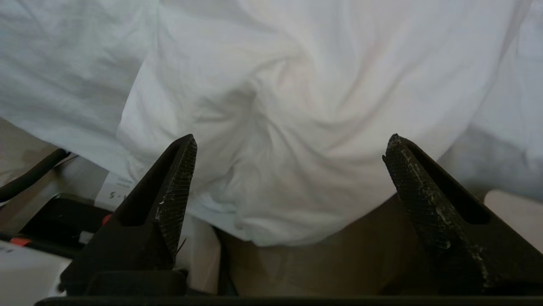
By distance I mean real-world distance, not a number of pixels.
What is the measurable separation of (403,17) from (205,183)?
0.28 m

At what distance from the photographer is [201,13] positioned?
25.5cm

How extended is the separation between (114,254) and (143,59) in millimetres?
339

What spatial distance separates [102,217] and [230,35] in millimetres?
488

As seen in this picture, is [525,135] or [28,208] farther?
[28,208]

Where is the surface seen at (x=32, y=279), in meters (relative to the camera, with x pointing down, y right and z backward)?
(0.141, -0.268, -0.304)

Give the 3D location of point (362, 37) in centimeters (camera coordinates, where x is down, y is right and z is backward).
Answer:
(-10.9, 8.4, -25.6)

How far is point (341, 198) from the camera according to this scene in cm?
30.3

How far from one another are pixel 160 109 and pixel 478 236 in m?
0.32

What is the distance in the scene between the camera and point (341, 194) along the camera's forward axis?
301 mm

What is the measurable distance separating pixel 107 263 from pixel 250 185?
0.27 meters

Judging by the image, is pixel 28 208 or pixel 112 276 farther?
pixel 28 208

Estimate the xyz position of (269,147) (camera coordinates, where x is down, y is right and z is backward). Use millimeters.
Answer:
(-6, -3, -286)

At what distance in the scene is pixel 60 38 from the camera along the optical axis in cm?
37.1

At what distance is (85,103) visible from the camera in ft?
1.48

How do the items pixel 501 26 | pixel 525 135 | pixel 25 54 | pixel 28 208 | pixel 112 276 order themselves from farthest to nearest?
pixel 28 208 → pixel 25 54 → pixel 525 135 → pixel 501 26 → pixel 112 276

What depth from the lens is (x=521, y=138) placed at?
0.31 meters

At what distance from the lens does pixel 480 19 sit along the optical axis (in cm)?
25.1

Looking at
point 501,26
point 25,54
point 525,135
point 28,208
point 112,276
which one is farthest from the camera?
point 28,208

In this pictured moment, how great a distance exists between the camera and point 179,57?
0.28m

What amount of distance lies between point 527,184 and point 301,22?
1.128 feet

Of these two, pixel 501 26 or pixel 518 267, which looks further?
pixel 501 26

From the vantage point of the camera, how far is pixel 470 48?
0.827 ft
